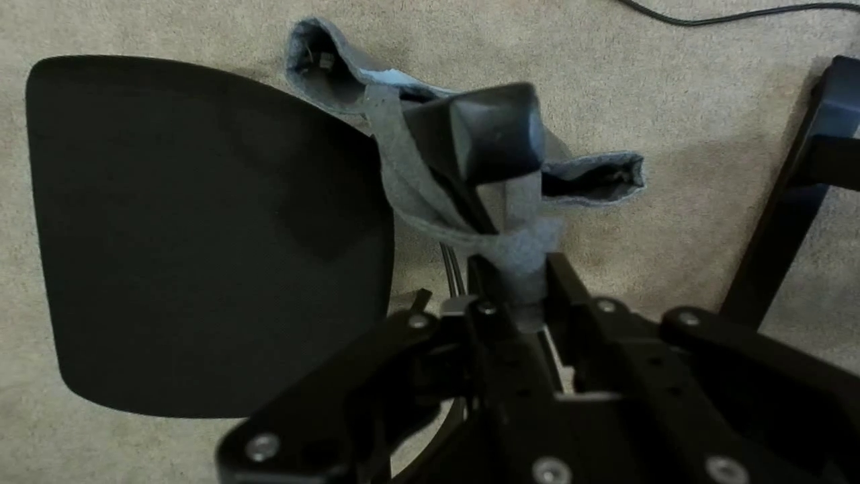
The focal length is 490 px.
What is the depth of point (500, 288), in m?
0.147
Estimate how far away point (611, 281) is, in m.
1.068
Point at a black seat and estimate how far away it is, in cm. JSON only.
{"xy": [213, 212], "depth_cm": 57.9}
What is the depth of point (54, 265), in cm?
59.8
